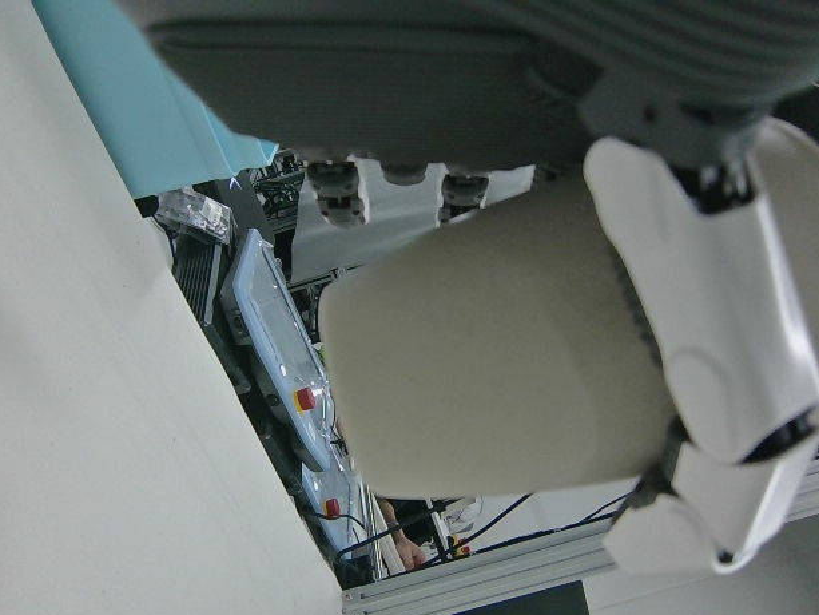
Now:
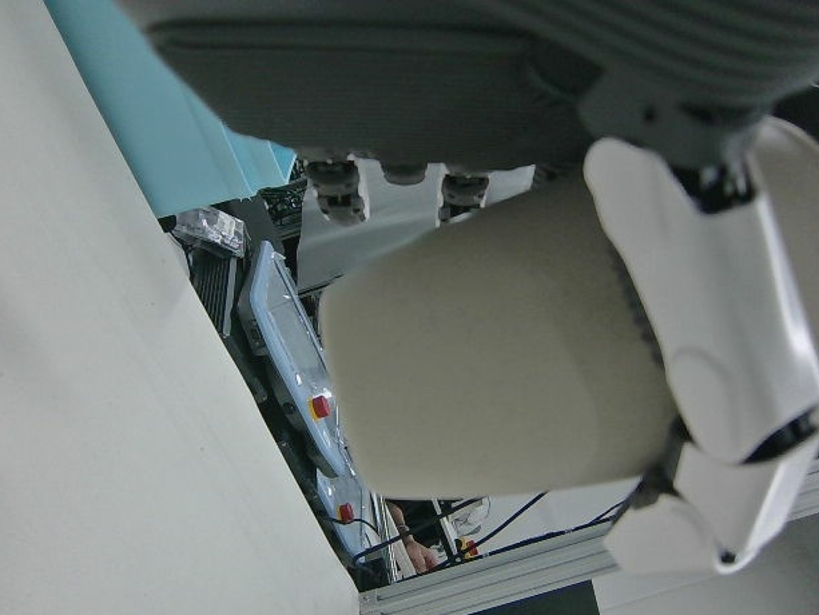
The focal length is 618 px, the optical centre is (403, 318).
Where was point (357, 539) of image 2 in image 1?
[343, 535]
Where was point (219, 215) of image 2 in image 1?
[206, 201]
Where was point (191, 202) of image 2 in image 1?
[170, 182]
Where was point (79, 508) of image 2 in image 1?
[31, 499]
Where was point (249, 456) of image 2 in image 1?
[227, 448]
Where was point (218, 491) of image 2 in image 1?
[191, 483]
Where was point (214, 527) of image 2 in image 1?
[185, 521]
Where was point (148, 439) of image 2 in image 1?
[114, 427]
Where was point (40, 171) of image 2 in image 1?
[1, 142]
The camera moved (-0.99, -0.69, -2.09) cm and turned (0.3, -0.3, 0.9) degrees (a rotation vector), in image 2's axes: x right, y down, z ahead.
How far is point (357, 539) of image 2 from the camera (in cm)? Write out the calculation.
Same point in image 1: (343, 535)
Lens distortion: small
Corrected for the turn = (343, 535) rotated by (-0.3, 0.3, -0.9) degrees = (350, 539)
Parallax in x = 350 - 357 = -7 px, too small to triangulate
Depth ≈ 108.9 cm
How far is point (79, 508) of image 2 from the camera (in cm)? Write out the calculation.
Same point in image 1: (31, 499)
Lens distortion: small
Corrected for the turn = (31, 499) rotated by (-0.3, 0.3, -0.9) degrees = (38, 508)
Parallax in x = 38 - 79 = -41 px
Pixels from centre = 38 - 403 = -365 px
Depth = (focal length * move right - pixels from centre * move ahead) / parallax = (618 * (-0.99) - (-365) * (-2.09)) / (-41) = (-611.82 - 762.85) / (-41) = -1374.67 / (-41) = 33.5 cm
